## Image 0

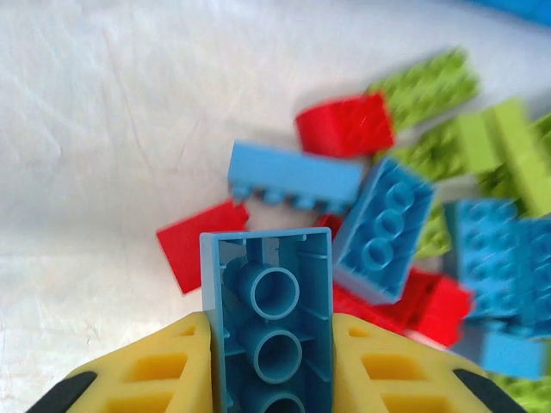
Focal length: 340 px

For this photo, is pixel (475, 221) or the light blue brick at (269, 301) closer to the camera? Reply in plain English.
The light blue brick at (269, 301) is closer to the camera.
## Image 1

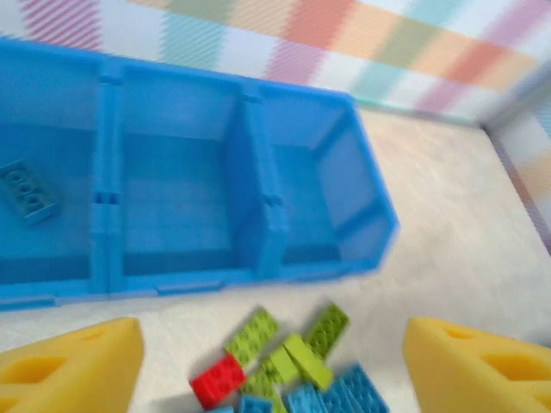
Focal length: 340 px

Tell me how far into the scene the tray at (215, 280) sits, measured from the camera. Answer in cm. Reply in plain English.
Roughly 34.2 cm.
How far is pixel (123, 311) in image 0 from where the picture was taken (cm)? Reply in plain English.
I'd estimate 17.6 cm.
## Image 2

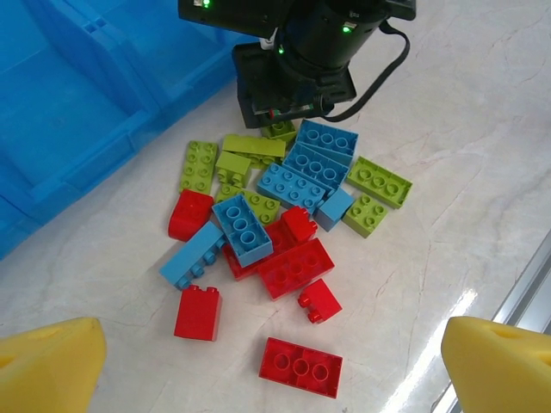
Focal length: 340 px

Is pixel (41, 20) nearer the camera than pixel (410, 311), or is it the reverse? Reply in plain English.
Going with pixel (410, 311).
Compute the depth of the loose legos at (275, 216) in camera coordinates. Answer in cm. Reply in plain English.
The camera is 34.9 cm from the loose legos at (275, 216).
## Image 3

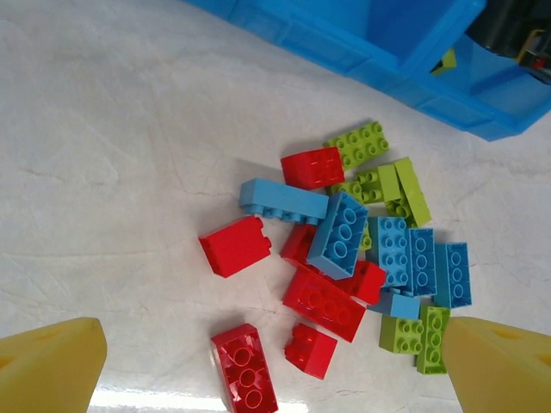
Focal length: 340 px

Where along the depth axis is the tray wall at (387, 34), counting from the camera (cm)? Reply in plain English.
Around 30.4 cm.
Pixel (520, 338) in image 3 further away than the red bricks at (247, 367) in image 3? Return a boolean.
False
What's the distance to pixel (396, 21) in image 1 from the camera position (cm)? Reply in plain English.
About 53.9 cm.
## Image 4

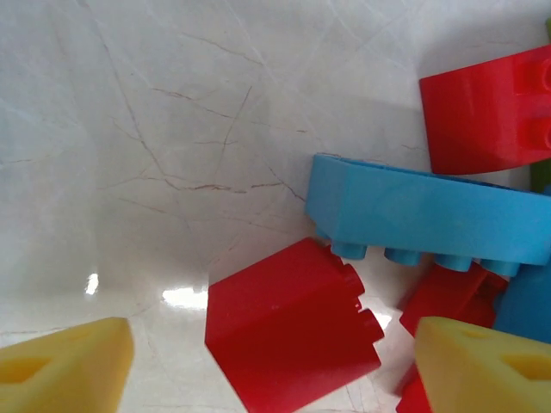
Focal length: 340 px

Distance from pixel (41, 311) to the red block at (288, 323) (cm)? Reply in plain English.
Roughly 8.1 cm.
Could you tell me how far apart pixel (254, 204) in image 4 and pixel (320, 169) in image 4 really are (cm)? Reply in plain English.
Best guess: 2.4 cm.
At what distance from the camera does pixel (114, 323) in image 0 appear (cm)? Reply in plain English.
Pixel (114, 323) in image 0 sits about 17.5 cm away.
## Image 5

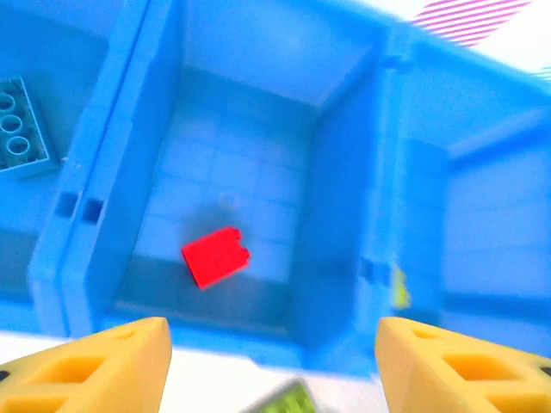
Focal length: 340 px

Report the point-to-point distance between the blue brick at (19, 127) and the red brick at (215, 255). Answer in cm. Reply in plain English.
It comes to 16.6 cm.
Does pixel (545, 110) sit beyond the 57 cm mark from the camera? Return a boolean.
False
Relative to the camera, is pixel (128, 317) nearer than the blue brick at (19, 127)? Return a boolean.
True
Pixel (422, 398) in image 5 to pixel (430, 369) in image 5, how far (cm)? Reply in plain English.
Just about 0.8 cm.
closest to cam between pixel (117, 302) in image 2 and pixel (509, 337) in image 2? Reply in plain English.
It looks like pixel (509, 337) in image 2 is nearer.
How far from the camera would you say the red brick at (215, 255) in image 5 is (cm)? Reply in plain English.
Roughly 23.9 cm from the viewpoint.
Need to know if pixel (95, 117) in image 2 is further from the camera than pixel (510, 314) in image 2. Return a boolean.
True
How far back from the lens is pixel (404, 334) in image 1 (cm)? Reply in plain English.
It's roughly 46.7 cm from the lens.
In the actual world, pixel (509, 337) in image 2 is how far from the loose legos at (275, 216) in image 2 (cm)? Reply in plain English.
I'd say 27.8 cm.
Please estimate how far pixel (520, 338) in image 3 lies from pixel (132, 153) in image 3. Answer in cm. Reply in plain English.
Around 24.0 cm.
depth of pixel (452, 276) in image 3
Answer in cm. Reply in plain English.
Pixel (452, 276) in image 3 sits about 33.0 cm away.
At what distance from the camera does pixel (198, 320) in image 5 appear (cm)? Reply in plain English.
The depth is 25.6 cm.
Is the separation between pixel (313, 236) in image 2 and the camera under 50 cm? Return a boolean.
True
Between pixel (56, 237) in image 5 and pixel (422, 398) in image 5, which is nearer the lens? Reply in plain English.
Pixel (422, 398) in image 5 sits closer.
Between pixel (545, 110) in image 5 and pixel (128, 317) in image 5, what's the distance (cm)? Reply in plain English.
Roughly 34.0 cm.
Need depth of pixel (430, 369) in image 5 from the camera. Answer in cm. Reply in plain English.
Roughly 6.4 cm.
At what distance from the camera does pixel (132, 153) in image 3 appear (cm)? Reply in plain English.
Its depth is about 24.3 cm.
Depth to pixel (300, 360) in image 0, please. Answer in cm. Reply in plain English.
About 8.3 cm from the camera.
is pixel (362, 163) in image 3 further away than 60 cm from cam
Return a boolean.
False
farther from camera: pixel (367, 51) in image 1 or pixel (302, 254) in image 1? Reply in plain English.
Pixel (367, 51) in image 1 is deeper.
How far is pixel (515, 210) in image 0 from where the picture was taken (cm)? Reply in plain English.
About 18.8 cm from the camera.
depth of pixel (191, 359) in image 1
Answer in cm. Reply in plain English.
It's about 35.1 cm away.
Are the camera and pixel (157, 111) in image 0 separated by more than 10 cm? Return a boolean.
True
